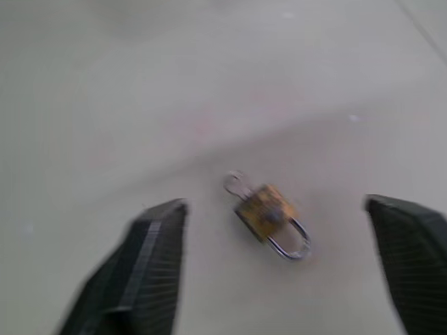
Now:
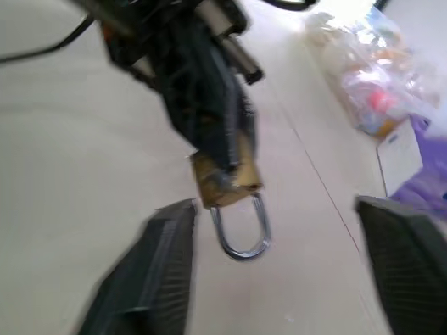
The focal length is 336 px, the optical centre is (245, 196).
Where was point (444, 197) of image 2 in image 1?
out of view
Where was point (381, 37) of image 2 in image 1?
out of view
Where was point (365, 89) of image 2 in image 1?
out of view
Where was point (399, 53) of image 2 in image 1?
out of view
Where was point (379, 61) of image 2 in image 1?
out of view
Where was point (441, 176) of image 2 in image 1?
out of view
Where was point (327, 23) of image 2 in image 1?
out of view
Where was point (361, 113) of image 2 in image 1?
out of view
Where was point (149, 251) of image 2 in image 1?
on the gripper
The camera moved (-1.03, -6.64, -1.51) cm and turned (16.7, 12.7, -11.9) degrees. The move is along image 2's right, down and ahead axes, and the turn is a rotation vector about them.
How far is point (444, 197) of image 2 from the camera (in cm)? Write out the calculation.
Match in image 1: out of view, so can't triangulate
Depth ≈ 37.3 cm
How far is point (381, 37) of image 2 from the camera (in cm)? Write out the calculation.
Match in image 1: out of view, so can't triangulate
Depth ≈ 52.1 cm
